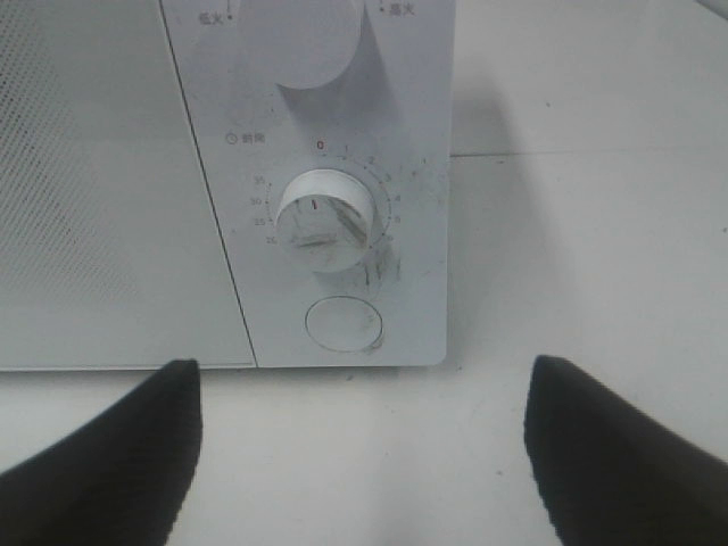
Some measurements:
To aim the arm at the microwave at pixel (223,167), jog it 2 in left and 1 in up.
Measured at the fingertips, my distance to the round push button is 6 in.
The along-axis distance from the fingertips to the microwave works out to 4 in.
